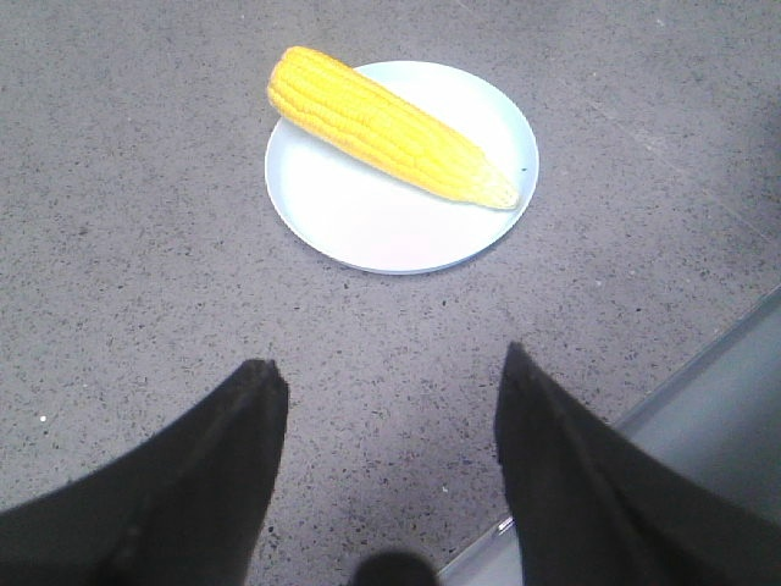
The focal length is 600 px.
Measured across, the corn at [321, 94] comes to 0.046 meters.
